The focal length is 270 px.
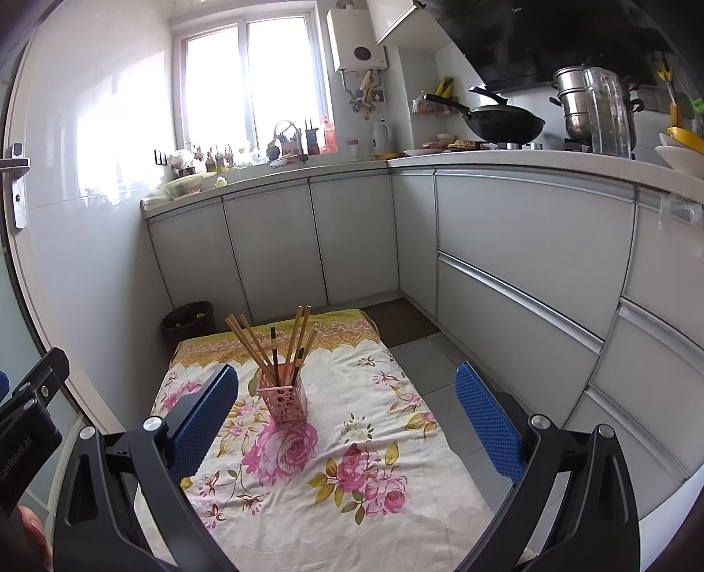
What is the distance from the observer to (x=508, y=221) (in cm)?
61.8

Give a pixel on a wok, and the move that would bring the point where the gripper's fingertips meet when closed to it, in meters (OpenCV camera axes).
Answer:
(505,121), offset (0.541, -0.621, 0.551)

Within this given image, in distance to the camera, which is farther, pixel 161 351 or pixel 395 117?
pixel 395 117

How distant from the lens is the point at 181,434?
0.215 feet

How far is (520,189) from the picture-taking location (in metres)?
0.544

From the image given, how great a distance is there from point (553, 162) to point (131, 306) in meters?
1.352

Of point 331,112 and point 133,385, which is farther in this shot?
point 331,112

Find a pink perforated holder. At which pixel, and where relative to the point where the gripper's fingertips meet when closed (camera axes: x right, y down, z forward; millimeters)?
(284, 401), offset (-118, 168, 338)

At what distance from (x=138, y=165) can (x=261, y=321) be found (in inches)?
40.75

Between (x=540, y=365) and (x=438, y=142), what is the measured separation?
4.529 ft

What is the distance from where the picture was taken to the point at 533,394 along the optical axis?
62.1 centimetres

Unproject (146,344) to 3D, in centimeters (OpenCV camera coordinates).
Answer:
(-79.0, 21.0, 84.0)

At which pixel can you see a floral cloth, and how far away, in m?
(335, 475), 0.370 m

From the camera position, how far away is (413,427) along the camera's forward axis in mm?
441

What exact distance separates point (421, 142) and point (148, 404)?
188.8cm

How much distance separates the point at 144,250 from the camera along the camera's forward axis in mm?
955

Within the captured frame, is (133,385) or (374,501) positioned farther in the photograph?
(133,385)

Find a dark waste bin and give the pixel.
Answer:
(188, 320)

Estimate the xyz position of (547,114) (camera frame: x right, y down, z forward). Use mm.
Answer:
(854, -757, 728)

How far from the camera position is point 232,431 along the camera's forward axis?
46.8 centimetres

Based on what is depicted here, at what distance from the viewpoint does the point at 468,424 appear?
736mm
